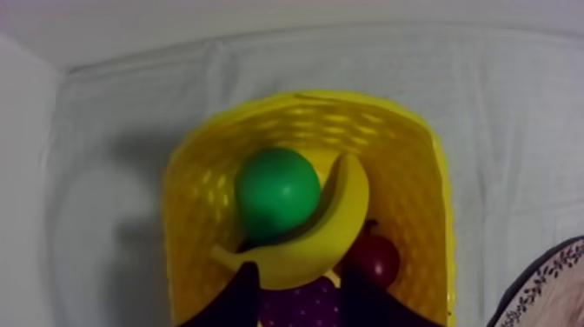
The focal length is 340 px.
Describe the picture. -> A yellow basket holding a banana, a round green item, a round dark red item and a purple bunch sits on a pale cloth, with part of a patterned plate at the lower right.
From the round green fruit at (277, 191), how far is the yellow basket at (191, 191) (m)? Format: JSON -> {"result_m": 0.065}
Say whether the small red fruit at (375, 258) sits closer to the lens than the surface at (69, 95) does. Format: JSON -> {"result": true}
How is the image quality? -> The picture is dim and somewhat blurry, with dark shadows near the bottom.
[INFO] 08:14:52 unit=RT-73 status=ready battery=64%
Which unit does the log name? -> The log names unit RT-73.
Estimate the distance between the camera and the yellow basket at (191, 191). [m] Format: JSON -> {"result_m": 0.246}
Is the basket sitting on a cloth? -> Yes, on a pale cloth.
